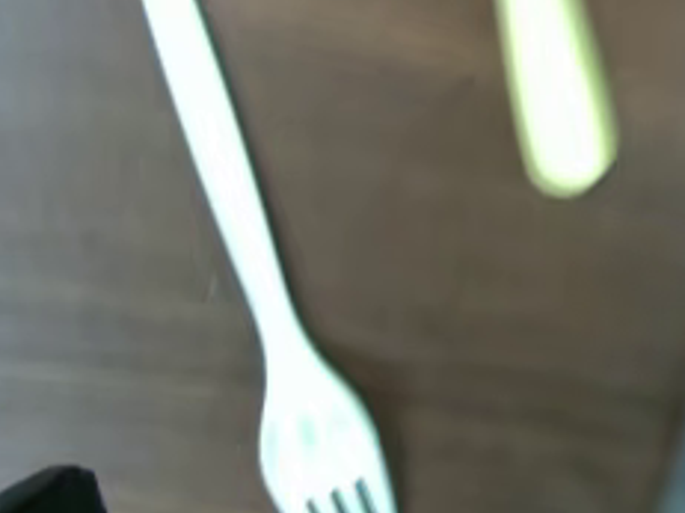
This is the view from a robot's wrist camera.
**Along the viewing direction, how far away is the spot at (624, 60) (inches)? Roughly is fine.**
~10 inches.

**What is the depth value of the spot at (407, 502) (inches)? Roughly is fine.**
~10 inches.

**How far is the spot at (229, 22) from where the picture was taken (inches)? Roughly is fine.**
~9 inches.

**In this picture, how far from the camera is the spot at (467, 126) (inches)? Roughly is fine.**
~10 inches.

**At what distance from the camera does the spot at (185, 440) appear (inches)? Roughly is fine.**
~10 inches.

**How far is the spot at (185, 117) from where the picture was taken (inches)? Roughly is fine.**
~9 inches.

